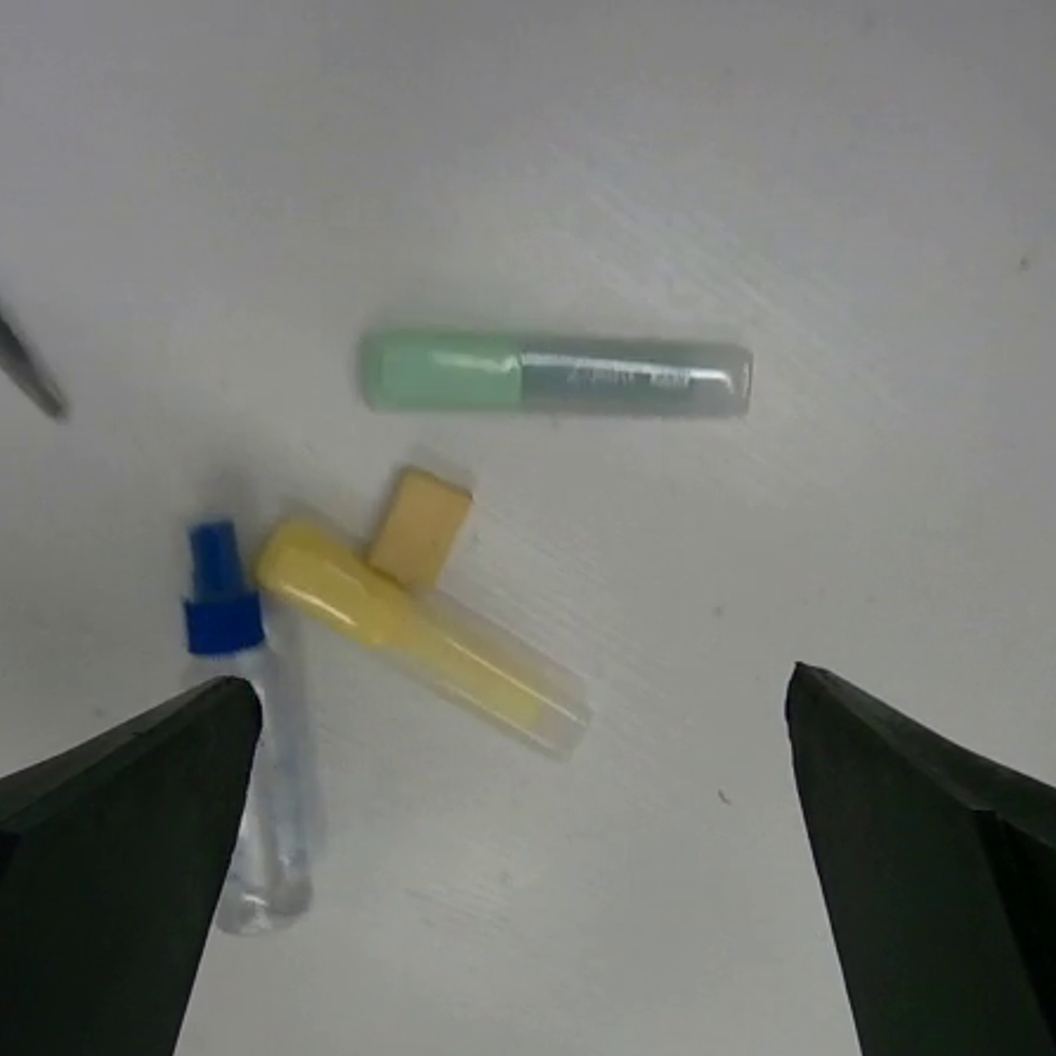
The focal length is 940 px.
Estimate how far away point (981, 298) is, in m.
0.31
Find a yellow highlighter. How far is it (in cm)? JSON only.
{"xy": [308, 568], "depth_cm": 27.9}
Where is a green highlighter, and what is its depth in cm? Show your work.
Location: (414, 367)
Opposite edges: (362, 369), (749, 378)
Size in pixels = sqrt((749 - 362)^2 + (378 - 369)^2) = 387 px
True size ≈ 12.1 cm
Distance from the camera = focal length * true size / size in pixels = 940 * 12.1 / 387 = 29.4 cm
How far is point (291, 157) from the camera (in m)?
0.27
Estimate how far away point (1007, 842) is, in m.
0.08
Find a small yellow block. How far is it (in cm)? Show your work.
Location: (431, 509)
Opposite edges: (395, 580), (440, 481)
Size in pixels = sqrt((440 - 395)^2 + (580 - 481)^2) = 109 px
True size ≈ 3.3 cm
Distance from the camera = focal length * true size / size in pixels = 940 * 3.3 / 109 = 28.5 cm
